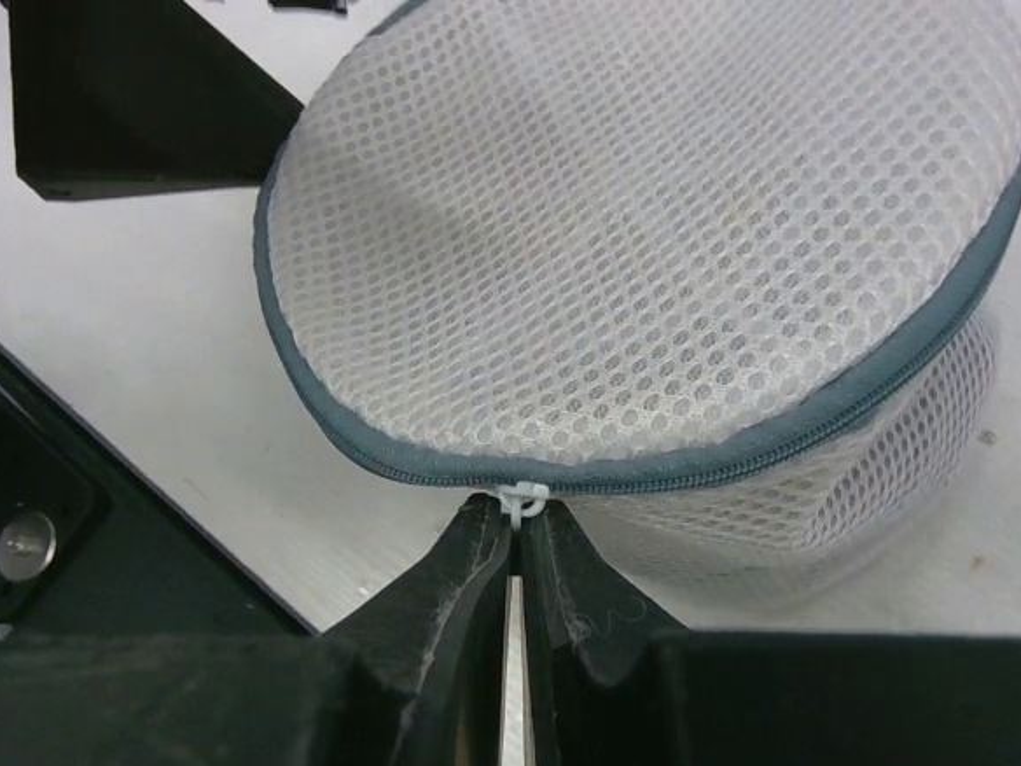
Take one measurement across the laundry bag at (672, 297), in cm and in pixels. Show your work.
Real size ≈ 14.2 cm
Edge pixels: (261, 297), (979, 297)
Size in pixels = 979 - 261 = 718 px
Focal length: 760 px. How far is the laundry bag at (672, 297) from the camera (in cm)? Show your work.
Distance = focal length * real size / size in pixels = 760 * 14.2 / 718 = 15.0 cm
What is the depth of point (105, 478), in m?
0.332
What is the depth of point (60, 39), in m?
0.180
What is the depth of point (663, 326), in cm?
13.7
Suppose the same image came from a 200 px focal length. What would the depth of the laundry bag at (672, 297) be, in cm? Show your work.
Distance = focal length * real size / size in pixels = 200 * 14.2 / 718 = 4.0 cm
